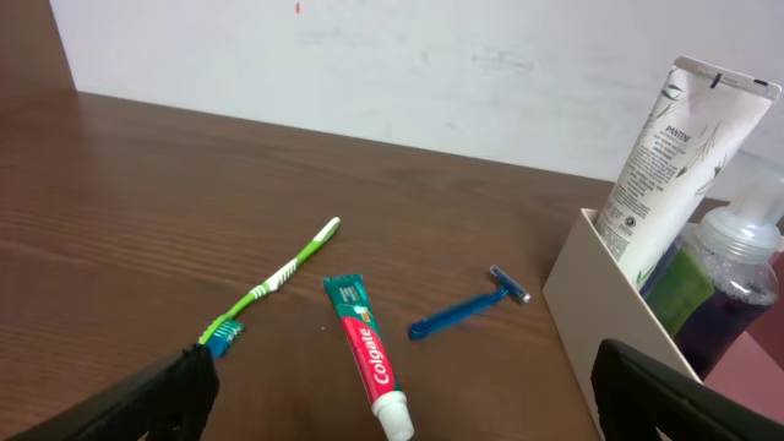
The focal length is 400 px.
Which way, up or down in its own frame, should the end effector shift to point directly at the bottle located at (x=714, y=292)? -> down
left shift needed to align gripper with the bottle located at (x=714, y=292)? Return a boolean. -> false
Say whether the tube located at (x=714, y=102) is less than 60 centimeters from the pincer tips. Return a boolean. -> true
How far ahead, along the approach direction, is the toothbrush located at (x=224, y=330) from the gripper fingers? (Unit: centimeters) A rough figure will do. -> 14
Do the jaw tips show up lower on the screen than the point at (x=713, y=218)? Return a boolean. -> true
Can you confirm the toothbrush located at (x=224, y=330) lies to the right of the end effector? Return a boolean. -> false
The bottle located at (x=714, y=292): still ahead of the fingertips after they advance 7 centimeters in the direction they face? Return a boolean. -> true
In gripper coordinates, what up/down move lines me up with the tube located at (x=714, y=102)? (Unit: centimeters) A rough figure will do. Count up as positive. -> 3
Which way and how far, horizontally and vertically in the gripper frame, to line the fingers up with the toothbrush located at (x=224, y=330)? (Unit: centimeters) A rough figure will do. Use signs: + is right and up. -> [-12, -12]
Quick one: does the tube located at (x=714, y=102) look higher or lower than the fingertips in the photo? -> higher
